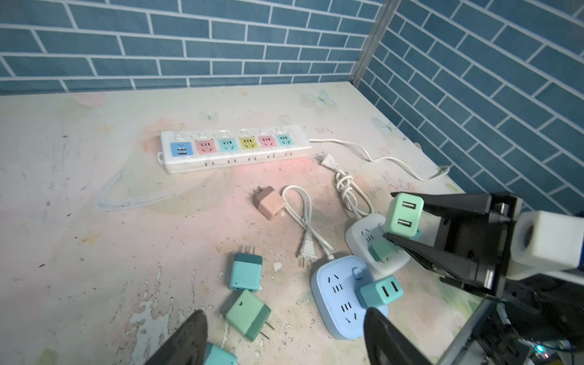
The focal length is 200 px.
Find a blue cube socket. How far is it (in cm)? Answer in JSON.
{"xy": [246, 271], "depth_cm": 28.3}
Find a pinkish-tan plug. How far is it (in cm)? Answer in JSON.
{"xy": [268, 202], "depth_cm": 35.4}
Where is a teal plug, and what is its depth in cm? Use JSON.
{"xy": [384, 290], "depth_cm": 27.0}
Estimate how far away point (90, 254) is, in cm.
27.0
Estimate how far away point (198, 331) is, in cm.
8.2
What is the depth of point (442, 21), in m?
0.580
